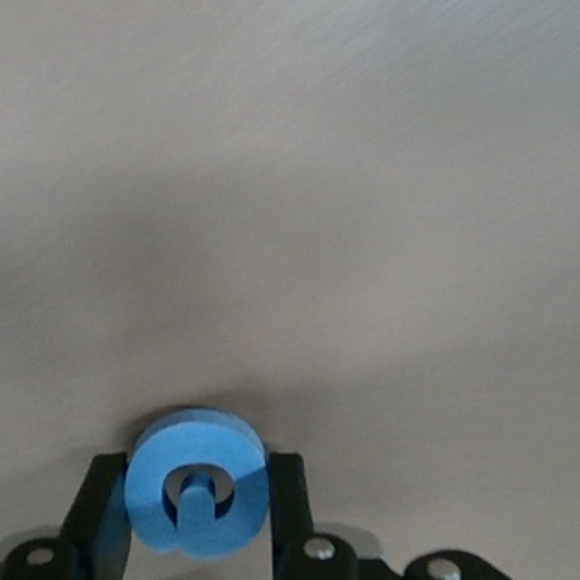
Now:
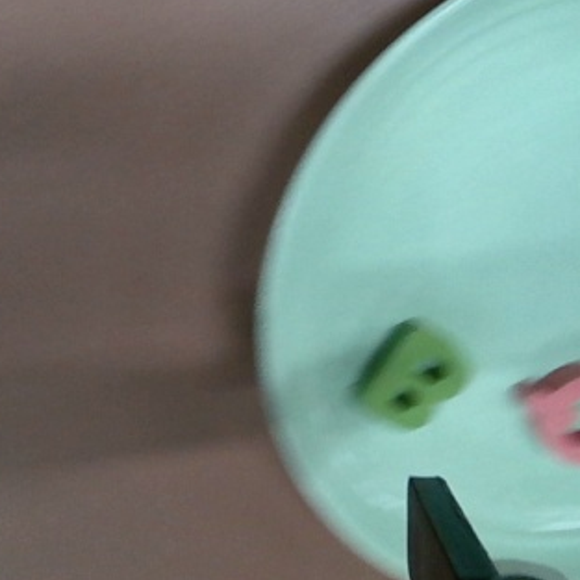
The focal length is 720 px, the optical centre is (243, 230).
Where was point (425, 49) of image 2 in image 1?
out of view
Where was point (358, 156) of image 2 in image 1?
out of view
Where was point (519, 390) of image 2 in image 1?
out of view
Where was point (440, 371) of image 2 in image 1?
out of view
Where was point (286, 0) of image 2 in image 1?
out of view
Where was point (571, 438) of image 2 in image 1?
out of view
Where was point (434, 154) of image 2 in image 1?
out of view
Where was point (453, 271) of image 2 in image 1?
out of view
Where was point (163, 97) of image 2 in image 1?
out of view
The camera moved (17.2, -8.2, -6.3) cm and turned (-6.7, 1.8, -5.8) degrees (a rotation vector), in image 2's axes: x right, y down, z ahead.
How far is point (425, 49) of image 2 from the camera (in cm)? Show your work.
Same point in image 1: out of view, so can't triangulate
Depth: about 17.5 cm
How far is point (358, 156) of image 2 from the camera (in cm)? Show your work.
Same point in image 1: out of view, so can't triangulate
Depth: about 18.9 cm
